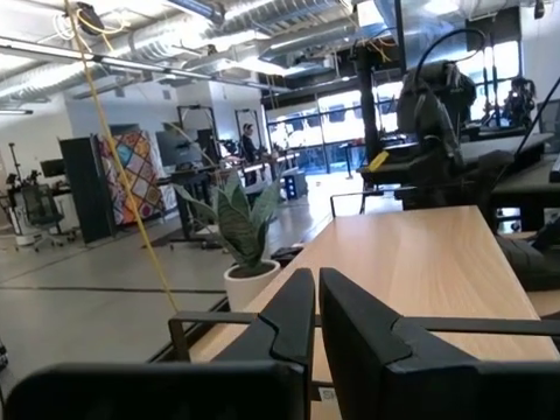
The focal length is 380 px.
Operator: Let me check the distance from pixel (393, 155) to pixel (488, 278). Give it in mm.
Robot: ~1003 mm
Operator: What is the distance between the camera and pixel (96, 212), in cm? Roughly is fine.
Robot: I'd estimate 485 cm.
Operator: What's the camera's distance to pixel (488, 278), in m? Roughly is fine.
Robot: About 0.30 m.
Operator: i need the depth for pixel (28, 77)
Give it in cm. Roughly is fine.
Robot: Pixel (28, 77) sits about 449 cm away.
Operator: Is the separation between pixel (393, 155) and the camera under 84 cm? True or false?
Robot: false
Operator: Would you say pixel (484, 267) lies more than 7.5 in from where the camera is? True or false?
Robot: true
